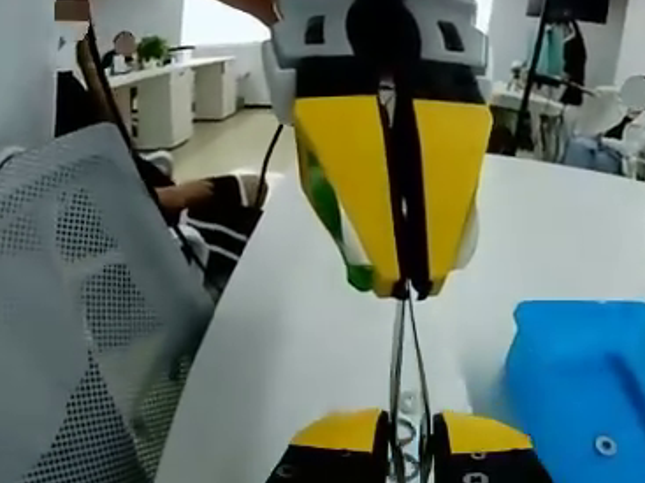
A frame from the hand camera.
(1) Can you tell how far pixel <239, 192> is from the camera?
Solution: About 42.6 inches
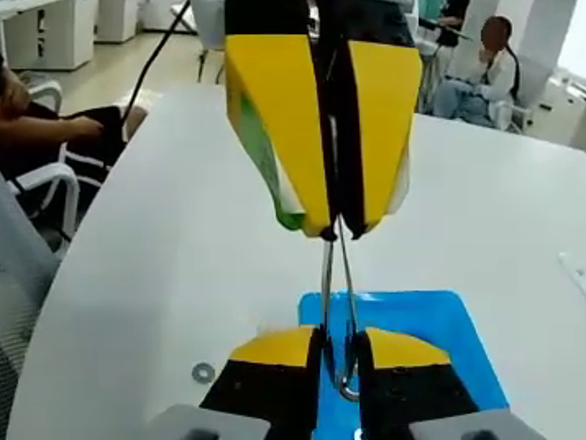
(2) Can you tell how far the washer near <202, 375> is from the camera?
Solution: About 8.6 inches
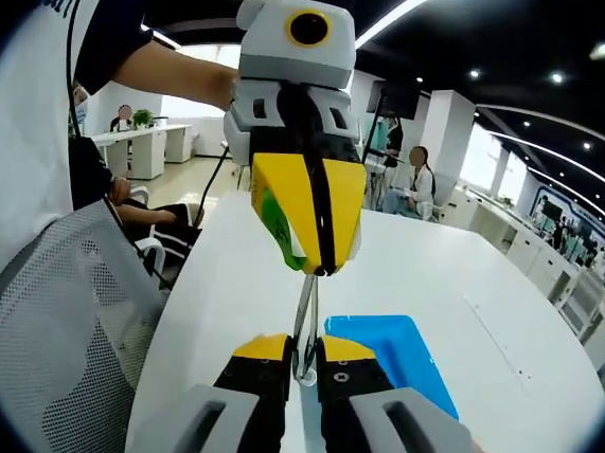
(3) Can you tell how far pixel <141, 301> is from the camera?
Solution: About 8.8 inches
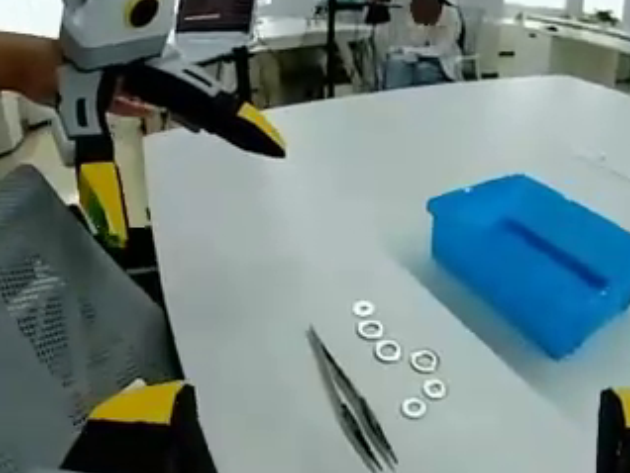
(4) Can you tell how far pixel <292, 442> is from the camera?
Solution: About 8.7 inches
